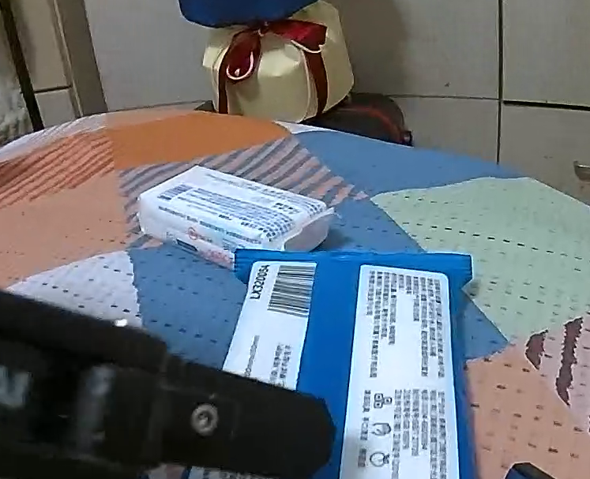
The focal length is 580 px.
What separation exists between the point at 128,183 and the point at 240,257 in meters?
0.158

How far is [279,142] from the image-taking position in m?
0.388

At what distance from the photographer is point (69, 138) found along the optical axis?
0.447 m

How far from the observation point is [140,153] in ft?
1.279

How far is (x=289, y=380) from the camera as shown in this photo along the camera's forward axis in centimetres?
14.5

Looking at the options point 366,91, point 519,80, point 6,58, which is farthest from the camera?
point 6,58

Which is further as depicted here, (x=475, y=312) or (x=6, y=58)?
(x=6, y=58)

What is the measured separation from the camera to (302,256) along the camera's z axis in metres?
0.198

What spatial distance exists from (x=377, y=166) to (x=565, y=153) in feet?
2.199

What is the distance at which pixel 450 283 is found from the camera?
0.193m

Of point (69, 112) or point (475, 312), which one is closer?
point (475, 312)

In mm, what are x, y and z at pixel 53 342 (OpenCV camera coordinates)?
(-30, 12, 68)

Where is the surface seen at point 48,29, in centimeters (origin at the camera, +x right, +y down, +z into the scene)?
(-52.7, -47.1, 114.4)

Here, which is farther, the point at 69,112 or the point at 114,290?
the point at 69,112

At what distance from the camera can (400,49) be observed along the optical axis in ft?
2.876

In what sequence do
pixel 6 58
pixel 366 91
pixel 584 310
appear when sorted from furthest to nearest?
pixel 6 58
pixel 366 91
pixel 584 310

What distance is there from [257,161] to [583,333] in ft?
0.730

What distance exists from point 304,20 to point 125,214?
0.501 m

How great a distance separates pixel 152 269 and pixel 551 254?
0.566ft

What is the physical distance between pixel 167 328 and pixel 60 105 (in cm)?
118.9

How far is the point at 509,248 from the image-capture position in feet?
0.810

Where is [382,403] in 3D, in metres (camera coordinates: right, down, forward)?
(0.022, 0.041, 0.144)

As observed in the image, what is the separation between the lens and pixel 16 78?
1.224 meters
